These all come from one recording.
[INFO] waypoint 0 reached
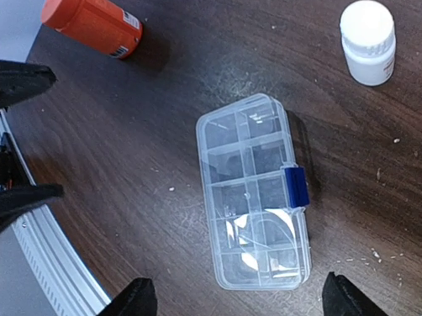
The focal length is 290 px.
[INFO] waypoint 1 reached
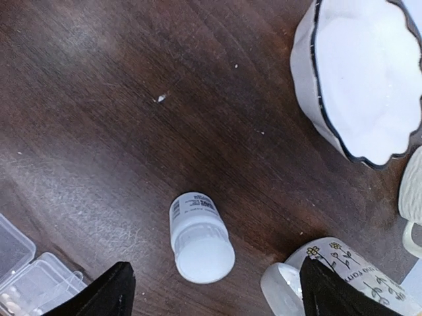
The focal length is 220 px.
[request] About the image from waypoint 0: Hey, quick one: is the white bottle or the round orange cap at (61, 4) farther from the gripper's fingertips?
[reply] The round orange cap.
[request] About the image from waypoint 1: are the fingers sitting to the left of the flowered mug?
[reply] Yes.
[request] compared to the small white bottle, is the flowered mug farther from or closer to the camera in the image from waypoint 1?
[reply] Farther.
